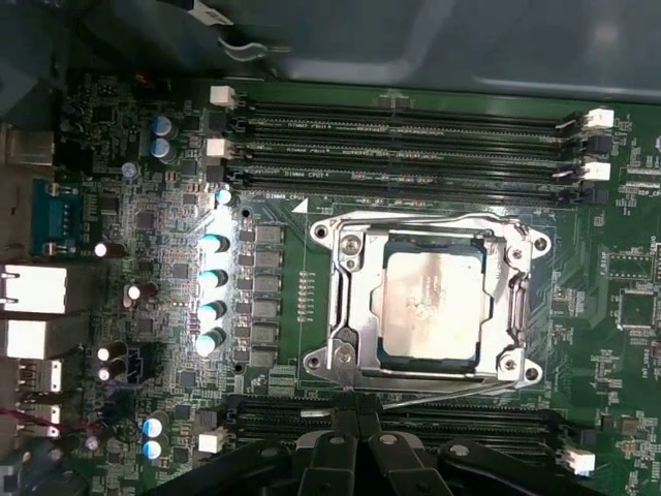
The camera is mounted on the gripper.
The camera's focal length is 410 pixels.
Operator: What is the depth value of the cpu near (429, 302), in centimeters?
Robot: ~16.9 centimeters.
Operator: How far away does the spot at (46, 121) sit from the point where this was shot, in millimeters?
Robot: ~166 millimeters.
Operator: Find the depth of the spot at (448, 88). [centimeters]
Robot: ~17.5 centimeters.
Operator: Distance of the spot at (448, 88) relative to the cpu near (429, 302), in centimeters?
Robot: ~9.2 centimeters.
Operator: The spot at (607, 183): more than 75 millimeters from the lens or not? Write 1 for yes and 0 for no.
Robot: 1
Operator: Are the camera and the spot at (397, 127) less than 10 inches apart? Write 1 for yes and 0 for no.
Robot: 1
